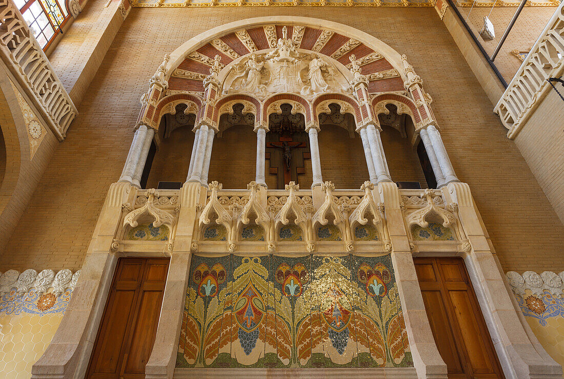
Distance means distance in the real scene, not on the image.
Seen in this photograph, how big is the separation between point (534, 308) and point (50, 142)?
10.0 metres

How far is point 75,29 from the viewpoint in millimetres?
10922

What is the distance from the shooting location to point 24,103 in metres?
7.60

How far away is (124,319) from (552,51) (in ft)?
32.1

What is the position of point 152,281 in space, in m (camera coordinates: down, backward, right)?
(1.61, -6.66, -2.26)

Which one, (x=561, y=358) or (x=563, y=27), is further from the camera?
(x=563, y=27)

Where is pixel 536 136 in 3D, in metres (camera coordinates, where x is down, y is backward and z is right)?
(-1.16, -8.27, 5.51)

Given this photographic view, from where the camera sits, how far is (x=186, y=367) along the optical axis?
5695mm

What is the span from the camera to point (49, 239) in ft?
23.1

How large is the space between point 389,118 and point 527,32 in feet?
18.1

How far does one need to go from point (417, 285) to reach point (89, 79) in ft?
30.4

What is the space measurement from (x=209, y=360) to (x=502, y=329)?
4533 mm

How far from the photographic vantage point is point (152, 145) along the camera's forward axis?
9.50m

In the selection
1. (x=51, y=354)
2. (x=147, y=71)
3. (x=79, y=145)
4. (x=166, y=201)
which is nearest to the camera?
(x=51, y=354)

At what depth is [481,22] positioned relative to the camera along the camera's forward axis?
1199 centimetres

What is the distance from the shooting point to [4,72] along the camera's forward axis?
710 centimetres

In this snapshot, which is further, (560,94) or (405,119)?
(405,119)

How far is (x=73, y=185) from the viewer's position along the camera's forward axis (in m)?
7.88

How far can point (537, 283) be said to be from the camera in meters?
6.70

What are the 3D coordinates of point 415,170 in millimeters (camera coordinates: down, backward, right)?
(-493, -9914, 3472)

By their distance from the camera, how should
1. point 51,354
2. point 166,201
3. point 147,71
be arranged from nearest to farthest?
point 51,354 < point 166,201 < point 147,71

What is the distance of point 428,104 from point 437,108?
576 millimetres

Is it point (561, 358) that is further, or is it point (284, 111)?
point (284, 111)
